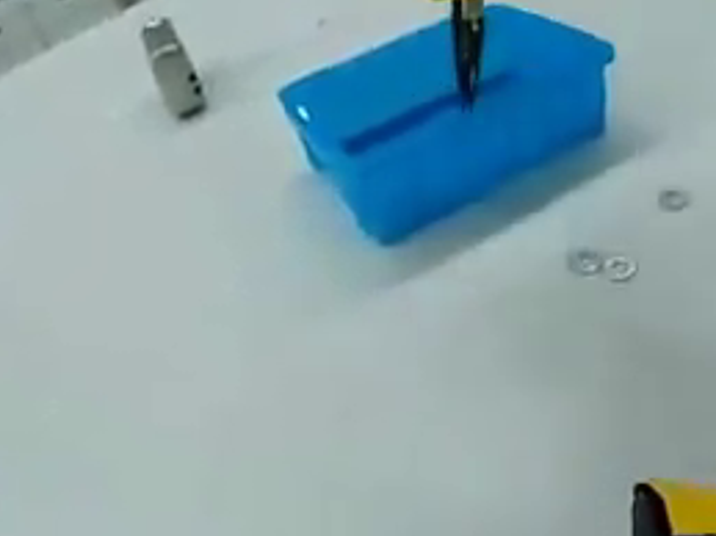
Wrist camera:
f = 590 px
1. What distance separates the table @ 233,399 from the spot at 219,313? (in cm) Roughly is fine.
6 centimetres.
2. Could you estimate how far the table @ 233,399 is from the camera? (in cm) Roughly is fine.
25 centimetres.
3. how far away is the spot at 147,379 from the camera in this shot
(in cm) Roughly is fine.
27 centimetres.
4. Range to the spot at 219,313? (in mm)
295 millimetres.
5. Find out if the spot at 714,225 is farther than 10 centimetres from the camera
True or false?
True.
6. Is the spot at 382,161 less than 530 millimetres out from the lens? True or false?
True.
